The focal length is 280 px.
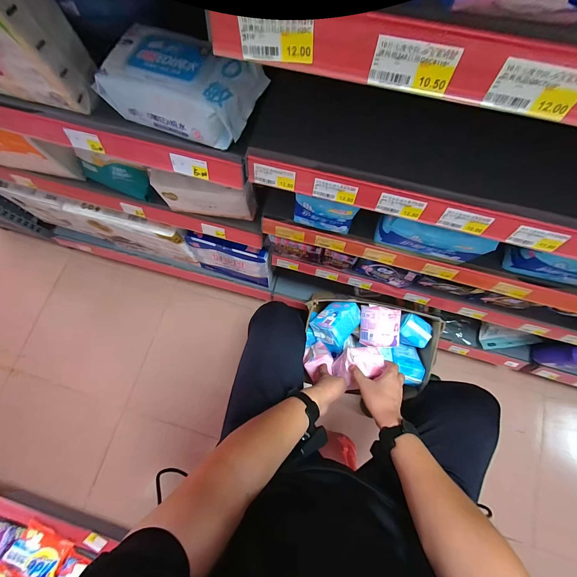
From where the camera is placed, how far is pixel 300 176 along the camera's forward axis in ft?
1.242

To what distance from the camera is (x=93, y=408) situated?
1.041 meters

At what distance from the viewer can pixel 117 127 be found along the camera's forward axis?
412 millimetres

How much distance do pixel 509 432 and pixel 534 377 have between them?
247 mm

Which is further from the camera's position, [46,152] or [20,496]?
[20,496]

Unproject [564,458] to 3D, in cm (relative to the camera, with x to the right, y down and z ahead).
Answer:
(116.2, 71.5, 116.0)

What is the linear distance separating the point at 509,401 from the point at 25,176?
66.28 inches

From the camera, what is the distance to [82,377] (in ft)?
3.494

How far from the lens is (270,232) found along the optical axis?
565mm

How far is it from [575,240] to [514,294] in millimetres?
203

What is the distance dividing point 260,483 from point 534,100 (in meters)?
0.483

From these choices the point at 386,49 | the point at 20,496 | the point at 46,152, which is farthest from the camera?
the point at 20,496

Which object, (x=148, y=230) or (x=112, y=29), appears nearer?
(x=112, y=29)

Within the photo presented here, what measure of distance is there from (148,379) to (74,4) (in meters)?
1.065

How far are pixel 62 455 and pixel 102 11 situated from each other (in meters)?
1.312

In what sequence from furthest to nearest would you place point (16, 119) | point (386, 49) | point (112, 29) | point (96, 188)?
point (96, 188)
point (16, 119)
point (112, 29)
point (386, 49)

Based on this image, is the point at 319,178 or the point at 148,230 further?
the point at 148,230

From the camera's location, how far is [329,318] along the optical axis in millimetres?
734

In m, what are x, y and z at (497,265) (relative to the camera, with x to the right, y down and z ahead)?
(0.385, -0.043, 0.507)

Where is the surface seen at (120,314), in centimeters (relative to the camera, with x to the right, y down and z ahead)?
(-70.9, 10.8, 116.0)

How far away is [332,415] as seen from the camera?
106.5 cm

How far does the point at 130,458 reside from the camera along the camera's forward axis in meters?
1.016

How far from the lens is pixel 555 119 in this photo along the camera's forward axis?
210 millimetres
